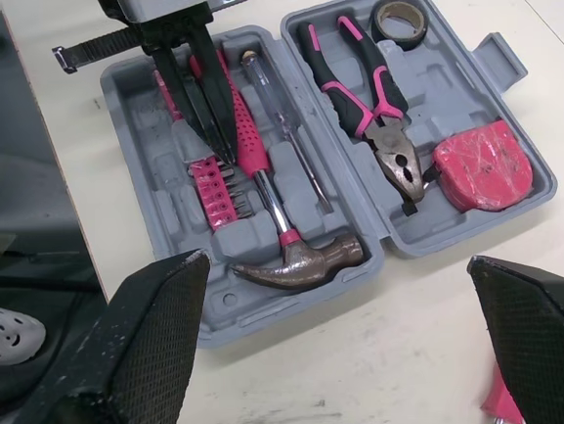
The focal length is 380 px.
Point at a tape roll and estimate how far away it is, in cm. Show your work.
Pixel: (381, 17)
Endpoints: (372, 15), (425, 32)
Span in pixels = sqrt((425 - 372)^2 + (32 - 15)^2) = 56 px
True span ≈ 4.1 cm
Distance from the camera = focal length * true span / span in pixels = 380 * 4.1 / 56 = 27.8 cm
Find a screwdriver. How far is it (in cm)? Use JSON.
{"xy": [498, 405], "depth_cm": 20.5}
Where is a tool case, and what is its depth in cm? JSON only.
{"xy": [453, 87], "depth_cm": 27.1}
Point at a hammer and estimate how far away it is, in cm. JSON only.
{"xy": [307, 268], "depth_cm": 21.4}
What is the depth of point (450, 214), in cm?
24.3
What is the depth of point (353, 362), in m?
0.215
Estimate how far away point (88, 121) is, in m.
0.258
